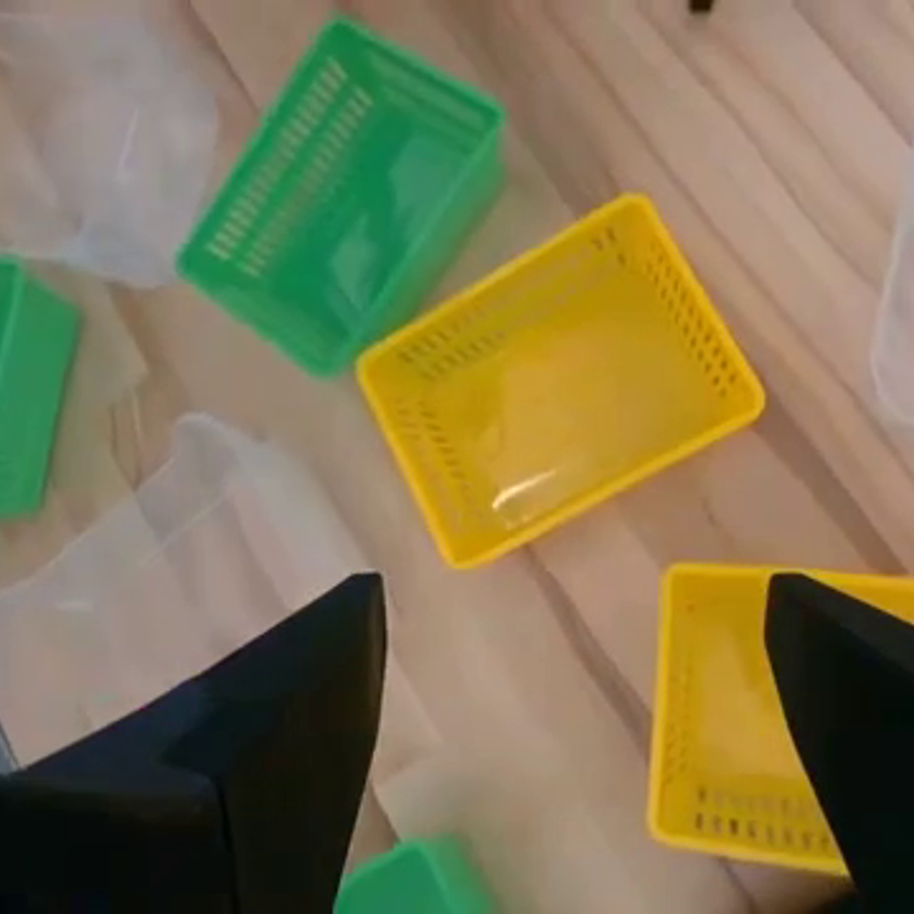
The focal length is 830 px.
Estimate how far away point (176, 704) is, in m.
0.068
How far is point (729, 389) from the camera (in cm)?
36.6
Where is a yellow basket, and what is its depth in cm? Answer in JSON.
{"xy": [732, 795], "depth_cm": 36.7}
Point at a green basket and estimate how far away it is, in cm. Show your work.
Location: (366, 178)
Edge pixels: (267, 336), (435, 70)
Size in the image = sqrt((435 - 267)**2 + (336 - 70)**2) = 315 px
True size ~ 15.9 cm
Distance from the camera = focal length * true size / size in the image = 830 * 15.9 / 315 = 41.9 cm
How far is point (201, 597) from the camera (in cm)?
45.9
